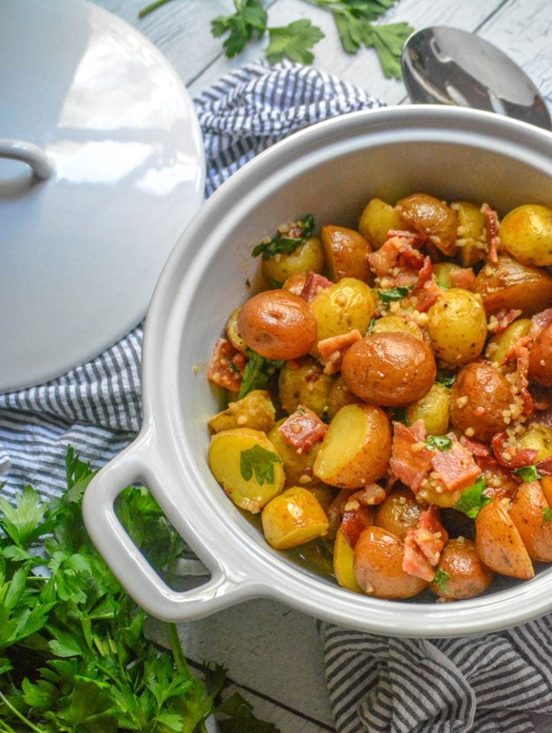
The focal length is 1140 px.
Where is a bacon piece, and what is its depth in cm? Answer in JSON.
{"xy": [409, 454], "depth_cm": 50.6}
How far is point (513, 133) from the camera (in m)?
0.528
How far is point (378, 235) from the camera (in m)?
0.562
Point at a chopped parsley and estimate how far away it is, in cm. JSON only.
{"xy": [286, 241], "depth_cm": 56.1}
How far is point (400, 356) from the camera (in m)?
0.500
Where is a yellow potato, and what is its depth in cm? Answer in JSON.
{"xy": [355, 447], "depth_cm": 50.3}
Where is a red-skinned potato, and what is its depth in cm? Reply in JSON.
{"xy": [389, 369], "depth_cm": 49.9}
